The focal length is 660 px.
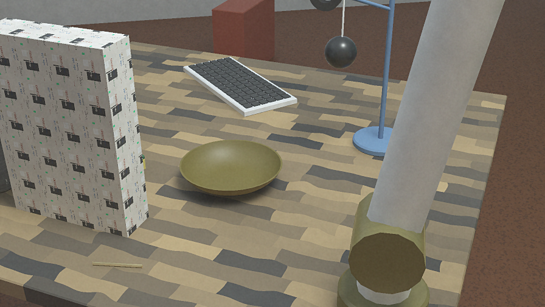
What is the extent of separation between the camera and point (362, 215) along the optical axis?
803 mm

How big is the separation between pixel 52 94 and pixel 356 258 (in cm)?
47.9

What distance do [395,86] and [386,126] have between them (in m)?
0.209

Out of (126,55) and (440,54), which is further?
(126,55)

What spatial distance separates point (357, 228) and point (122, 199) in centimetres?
36.5

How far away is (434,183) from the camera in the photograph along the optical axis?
0.730 metres

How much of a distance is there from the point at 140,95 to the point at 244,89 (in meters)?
0.233

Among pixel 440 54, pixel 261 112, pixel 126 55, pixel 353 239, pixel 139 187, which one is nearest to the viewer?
pixel 440 54

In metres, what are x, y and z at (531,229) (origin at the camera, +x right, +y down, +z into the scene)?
(0.893, 0.261, 2.262)

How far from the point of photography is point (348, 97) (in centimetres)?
144.7

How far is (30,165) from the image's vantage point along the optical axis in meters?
1.003

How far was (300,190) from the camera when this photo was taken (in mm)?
1110

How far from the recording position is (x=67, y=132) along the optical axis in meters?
0.940

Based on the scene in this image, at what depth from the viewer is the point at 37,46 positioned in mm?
889

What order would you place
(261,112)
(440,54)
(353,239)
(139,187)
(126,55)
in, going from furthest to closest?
(261,112) > (139,187) > (126,55) > (353,239) > (440,54)

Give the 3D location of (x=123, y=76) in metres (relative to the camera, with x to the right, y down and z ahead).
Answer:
(-0.205, -0.106, 0.905)

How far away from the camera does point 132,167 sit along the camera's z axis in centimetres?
96.8

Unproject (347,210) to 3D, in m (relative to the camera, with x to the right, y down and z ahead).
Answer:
(0.121, 0.092, 1.056)

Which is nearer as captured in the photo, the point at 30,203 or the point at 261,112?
the point at 30,203

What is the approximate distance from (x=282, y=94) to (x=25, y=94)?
61.3 centimetres

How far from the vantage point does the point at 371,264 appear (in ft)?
2.517

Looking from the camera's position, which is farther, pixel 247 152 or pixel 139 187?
pixel 247 152

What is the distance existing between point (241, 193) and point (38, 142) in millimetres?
321
